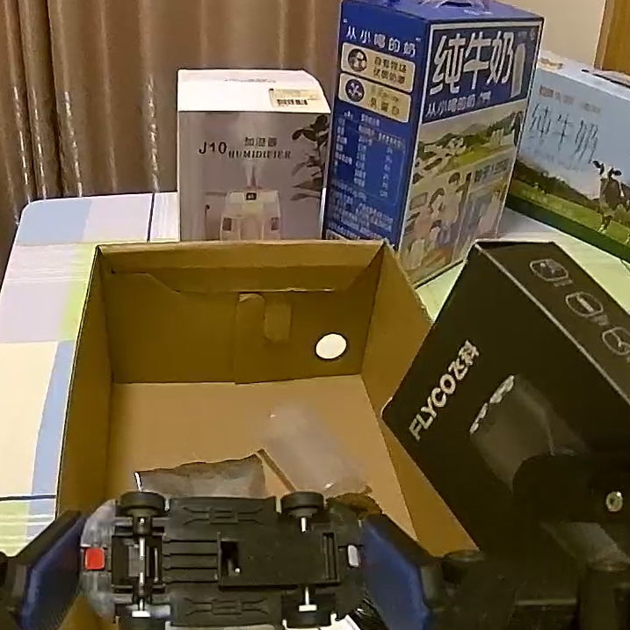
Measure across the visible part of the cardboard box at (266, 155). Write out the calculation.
Real size ~ 13.3 cm
Endpoints: (177, 155), (327, 155)
Apparent size = 327 - 177 = 150 px
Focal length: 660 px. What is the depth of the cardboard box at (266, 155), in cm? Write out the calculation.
Distance from the camera = focal length * real size / apparent size = 660 * 13.3 / 150 = 58.5 cm
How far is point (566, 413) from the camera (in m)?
0.164
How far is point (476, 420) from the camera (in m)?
0.191
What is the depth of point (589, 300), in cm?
17.8
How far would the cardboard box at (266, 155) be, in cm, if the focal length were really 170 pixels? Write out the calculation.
Distance from the camera = focal length * real size / apparent size = 170 * 13.3 / 150 = 15.1 cm
